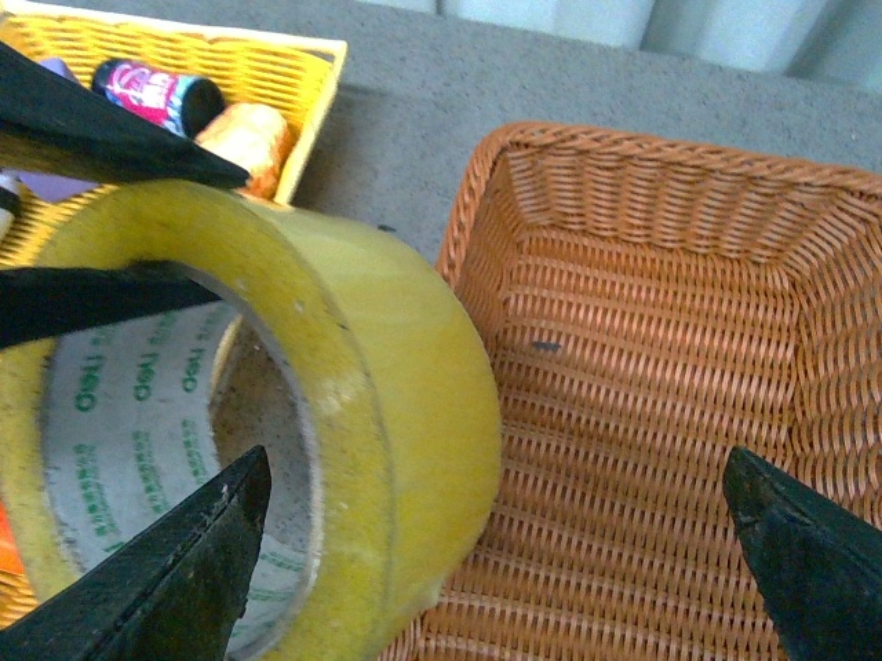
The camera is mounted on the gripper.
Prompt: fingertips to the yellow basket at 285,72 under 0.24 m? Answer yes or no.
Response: No.

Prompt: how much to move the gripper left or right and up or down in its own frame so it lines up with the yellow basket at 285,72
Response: The gripper should go 11.5 cm left and 4.0 cm up.

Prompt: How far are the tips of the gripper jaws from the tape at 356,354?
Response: About 3.1 cm from the tape at 356,354.

